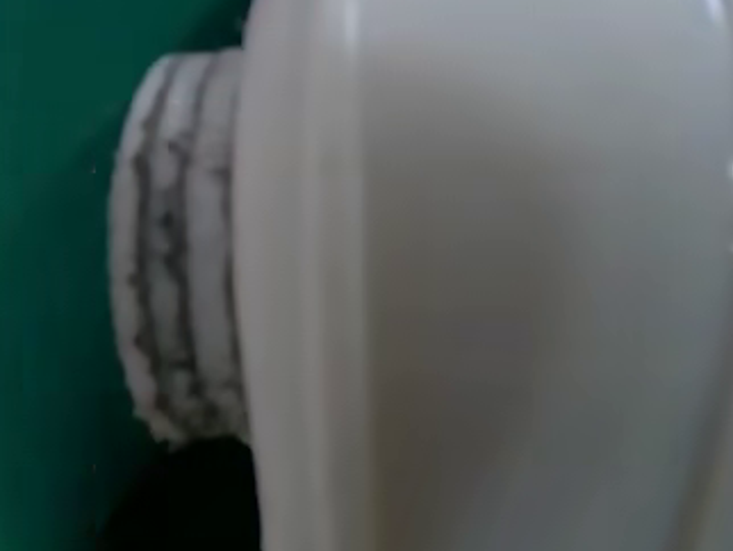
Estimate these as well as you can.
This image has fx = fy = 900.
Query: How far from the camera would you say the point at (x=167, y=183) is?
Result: Approximately 6.1 cm.
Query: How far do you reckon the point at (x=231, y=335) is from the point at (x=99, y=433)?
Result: Approximately 1.6 cm.
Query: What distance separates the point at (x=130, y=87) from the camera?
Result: Approximately 6.6 cm.
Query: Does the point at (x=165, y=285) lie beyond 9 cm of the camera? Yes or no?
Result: No.
